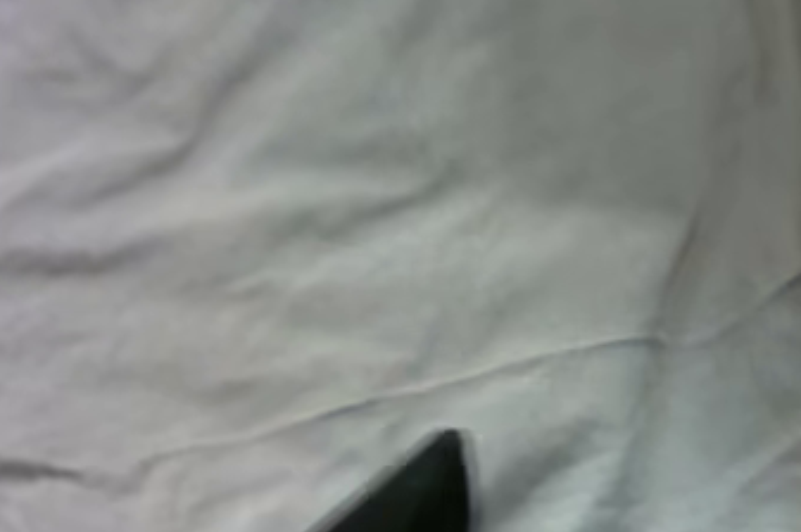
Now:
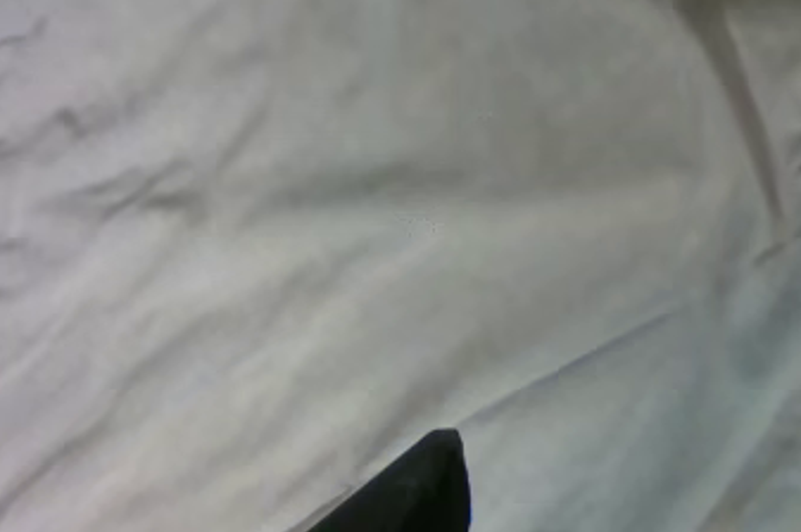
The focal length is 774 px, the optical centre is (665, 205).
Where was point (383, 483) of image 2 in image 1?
on the gripper
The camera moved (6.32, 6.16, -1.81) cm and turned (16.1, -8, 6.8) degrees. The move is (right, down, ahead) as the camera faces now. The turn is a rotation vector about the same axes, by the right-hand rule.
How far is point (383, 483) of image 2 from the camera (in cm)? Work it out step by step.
Match in image 1: it moves with the camera, so can't triangulate
Depth by eye ≈ 7.7 cm
